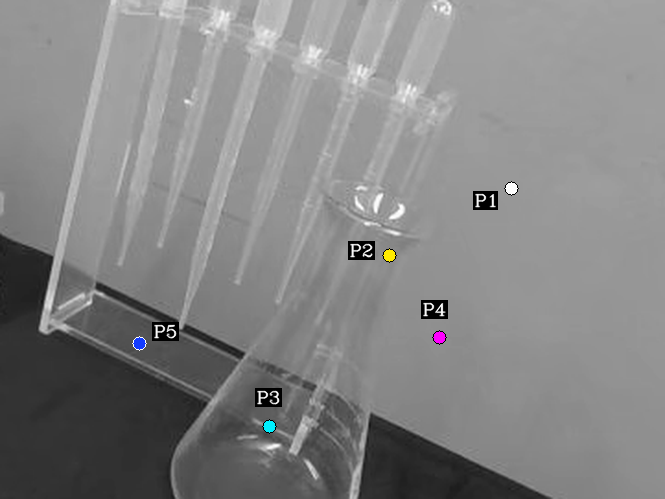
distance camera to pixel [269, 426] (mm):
308
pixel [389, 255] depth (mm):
261
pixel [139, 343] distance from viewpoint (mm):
395
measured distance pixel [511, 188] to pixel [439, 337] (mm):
151
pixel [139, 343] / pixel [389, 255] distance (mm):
192
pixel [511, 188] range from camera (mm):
627
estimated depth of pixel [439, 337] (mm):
678
